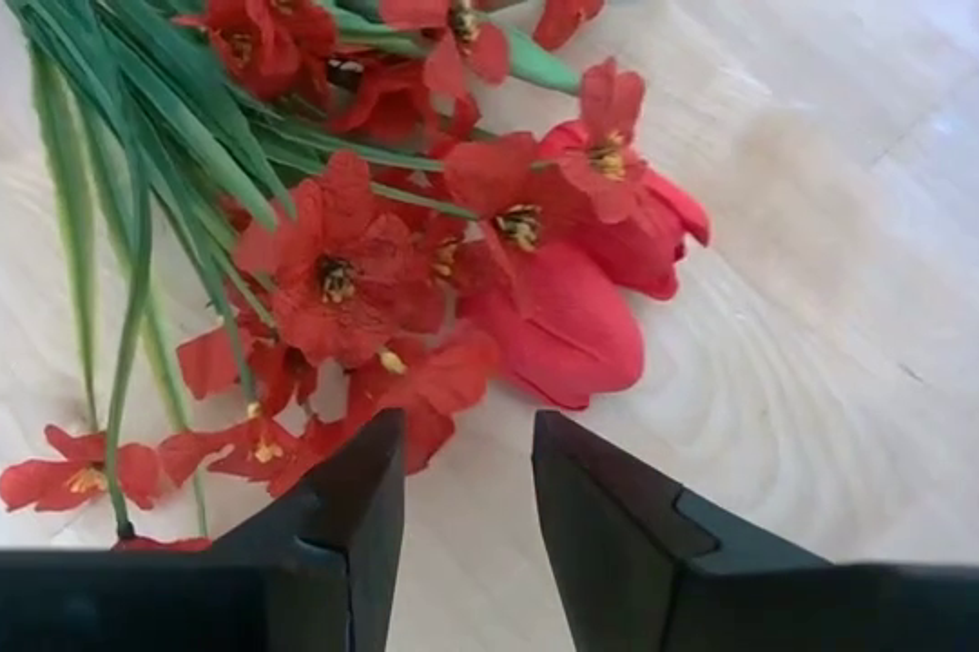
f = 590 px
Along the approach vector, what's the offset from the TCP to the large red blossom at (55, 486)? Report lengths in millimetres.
28

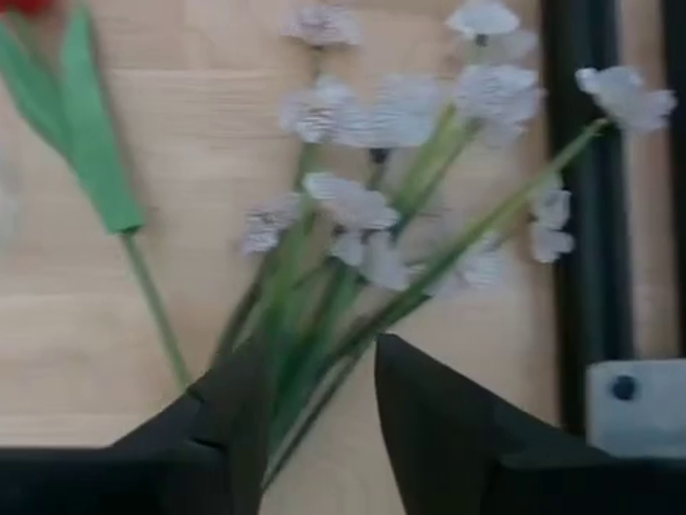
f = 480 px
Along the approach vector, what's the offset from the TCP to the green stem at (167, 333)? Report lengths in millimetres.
74

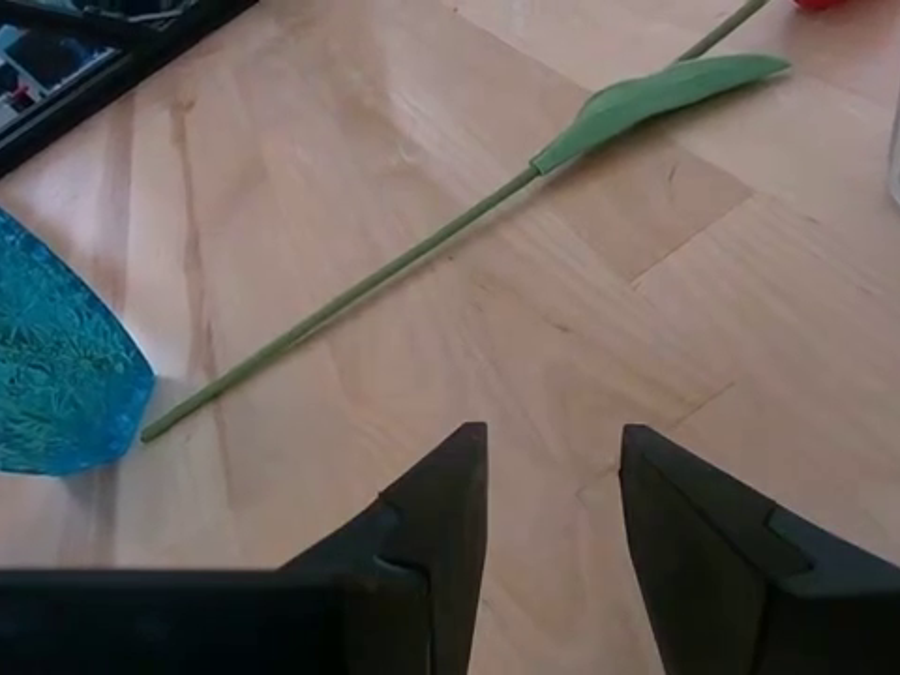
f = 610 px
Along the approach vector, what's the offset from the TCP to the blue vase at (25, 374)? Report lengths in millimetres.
85

